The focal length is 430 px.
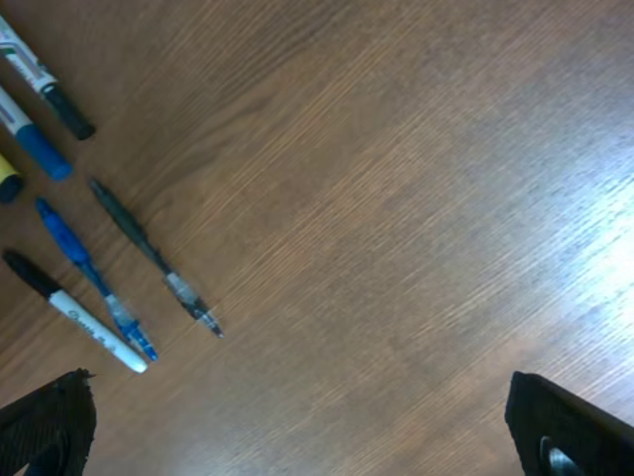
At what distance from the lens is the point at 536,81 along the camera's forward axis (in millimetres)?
254

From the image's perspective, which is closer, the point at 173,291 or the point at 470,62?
the point at 470,62

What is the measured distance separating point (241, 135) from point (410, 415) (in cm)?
22.5

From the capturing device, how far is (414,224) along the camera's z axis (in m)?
0.28

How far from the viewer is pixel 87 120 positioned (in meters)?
0.29

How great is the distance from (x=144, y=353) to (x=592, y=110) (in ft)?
1.12

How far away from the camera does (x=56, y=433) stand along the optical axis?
0.08m

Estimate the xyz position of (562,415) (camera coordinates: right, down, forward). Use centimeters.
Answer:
(4.4, 3.2, 7.8)

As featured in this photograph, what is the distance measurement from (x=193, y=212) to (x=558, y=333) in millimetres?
254

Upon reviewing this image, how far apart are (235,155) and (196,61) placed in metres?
0.07

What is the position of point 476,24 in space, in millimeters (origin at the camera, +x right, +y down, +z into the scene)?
(93, -126, 253)

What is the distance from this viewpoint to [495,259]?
10.86 inches

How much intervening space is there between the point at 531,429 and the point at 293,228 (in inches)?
8.43

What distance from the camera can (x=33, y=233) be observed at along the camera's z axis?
1.031 ft

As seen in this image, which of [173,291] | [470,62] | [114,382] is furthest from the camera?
[114,382]

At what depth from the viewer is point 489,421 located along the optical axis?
0.970 feet

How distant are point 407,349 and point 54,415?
246mm

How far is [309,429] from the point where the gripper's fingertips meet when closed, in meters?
0.24

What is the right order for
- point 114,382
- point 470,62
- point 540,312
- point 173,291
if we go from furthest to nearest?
point 114,382, point 173,291, point 540,312, point 470,62

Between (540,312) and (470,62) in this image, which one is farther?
(540,312)

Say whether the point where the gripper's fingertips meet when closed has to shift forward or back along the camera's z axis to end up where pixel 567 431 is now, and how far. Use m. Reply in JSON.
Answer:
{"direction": "back", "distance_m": 0.019}

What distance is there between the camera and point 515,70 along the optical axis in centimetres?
25.5

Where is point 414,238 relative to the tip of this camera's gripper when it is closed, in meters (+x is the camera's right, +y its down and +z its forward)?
(0.065, -0.034, 0.185)

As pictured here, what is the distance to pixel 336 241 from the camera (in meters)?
0.29

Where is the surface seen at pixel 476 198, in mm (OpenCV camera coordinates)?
(99, -24, 270)

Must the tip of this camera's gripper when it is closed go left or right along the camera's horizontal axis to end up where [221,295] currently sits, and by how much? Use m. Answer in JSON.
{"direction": "left", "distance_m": 0.065}

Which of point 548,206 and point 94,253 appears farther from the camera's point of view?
point 94,253
